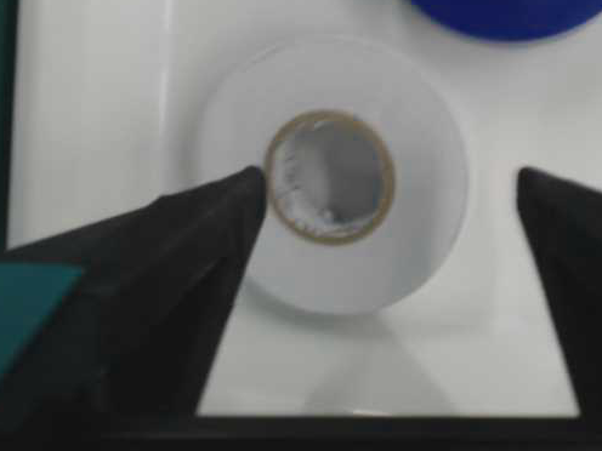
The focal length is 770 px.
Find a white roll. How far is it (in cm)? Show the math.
Location: (357, 144)
Opposite edges: (276, 47), (399, 298)
Apparent span = sqrt((399 - 276)^2 + (298 - 47)^2) = 280 px
Real span ≈ 7.6 cm
Distance = focal length * real span / apparent span = 770 * 7.6 / 280 = 20.9 cm
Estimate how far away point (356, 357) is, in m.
0.229
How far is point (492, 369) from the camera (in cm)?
22.1
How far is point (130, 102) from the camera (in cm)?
22.9
